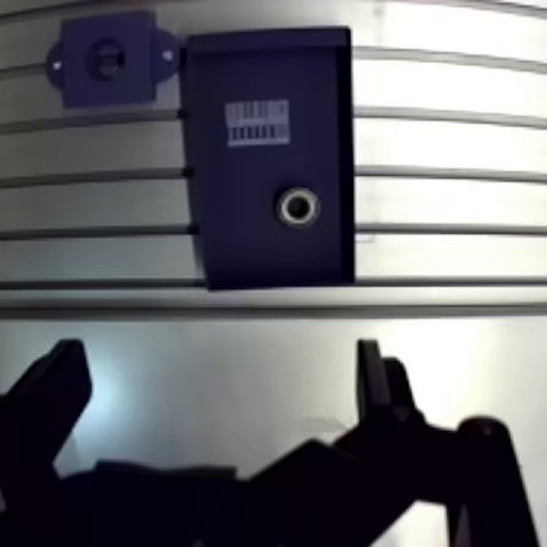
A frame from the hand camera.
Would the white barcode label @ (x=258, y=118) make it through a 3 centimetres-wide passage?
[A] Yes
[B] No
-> [B]
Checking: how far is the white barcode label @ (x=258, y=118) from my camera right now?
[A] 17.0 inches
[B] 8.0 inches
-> [A]
